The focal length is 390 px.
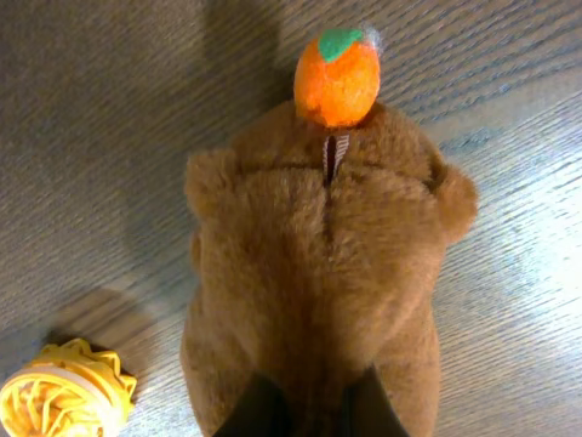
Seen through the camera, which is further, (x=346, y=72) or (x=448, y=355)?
(x=448, y=355)

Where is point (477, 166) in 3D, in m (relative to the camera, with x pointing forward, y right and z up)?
(0.138, 0.066, 0.018)

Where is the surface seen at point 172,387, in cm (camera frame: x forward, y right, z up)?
(18.6, -5.6, -7.9)

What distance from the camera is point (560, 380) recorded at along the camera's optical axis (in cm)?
16.4

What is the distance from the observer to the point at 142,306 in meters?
0.172

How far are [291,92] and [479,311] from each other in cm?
11.3

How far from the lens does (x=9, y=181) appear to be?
15.8 cm

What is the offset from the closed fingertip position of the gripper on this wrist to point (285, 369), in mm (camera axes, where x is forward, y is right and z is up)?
(-24, -3, 7)

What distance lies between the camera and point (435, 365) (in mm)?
97

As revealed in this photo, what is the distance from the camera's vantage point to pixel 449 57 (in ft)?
0.416

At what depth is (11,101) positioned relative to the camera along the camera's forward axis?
146 mm

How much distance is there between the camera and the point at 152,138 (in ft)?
0.478

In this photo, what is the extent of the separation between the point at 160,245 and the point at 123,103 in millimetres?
56

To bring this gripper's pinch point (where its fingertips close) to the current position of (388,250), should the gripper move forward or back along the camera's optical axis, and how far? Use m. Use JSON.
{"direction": "back", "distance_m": 0.017}

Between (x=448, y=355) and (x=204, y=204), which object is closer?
(x=204, y=204)

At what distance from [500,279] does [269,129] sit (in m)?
0.114

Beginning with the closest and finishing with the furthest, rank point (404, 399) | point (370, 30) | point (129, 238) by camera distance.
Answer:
point (404, 399), point (370, 30), point (129, 238)

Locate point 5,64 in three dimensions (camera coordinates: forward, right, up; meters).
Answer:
(0.142, -0.103, 0.055)

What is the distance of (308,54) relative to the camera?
9.1cm

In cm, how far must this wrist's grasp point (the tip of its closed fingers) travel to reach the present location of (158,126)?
9.8

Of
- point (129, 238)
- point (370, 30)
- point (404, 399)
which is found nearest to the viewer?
point (404, 399)

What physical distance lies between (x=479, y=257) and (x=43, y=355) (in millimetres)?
190

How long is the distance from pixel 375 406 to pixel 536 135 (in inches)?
4.51

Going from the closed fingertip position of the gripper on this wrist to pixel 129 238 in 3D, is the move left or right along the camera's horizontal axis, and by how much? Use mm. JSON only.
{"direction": "left", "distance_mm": 68}

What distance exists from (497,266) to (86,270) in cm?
16.7

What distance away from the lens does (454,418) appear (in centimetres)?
17.6
